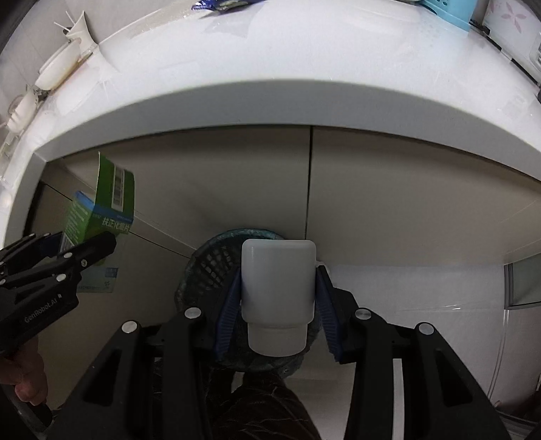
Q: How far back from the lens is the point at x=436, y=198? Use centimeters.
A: Around 21.2 centimeters
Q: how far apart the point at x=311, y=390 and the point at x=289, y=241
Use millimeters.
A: Around 906 millimeters
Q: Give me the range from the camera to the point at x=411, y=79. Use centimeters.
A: Around 9.4 centimeters
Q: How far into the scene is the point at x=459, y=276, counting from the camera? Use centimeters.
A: Around 72.6 centimeters
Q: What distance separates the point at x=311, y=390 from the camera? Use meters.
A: Around 0.683 meters
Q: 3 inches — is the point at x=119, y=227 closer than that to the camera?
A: No
